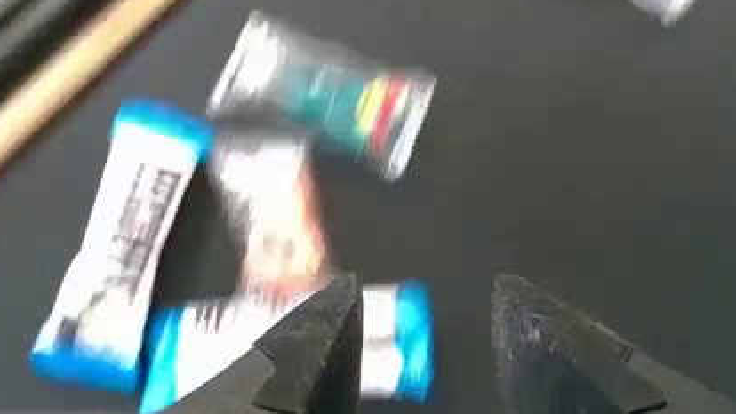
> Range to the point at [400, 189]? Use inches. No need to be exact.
Approximately 8 in.
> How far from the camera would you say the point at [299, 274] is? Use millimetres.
It's roughly 197 mm from the lens.
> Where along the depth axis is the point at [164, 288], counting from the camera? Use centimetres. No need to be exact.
The point at [164, 288] sits about 20 cm away.
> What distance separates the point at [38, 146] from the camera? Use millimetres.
208 mm or so.
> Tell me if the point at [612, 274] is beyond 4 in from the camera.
yes
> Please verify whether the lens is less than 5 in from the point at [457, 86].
no
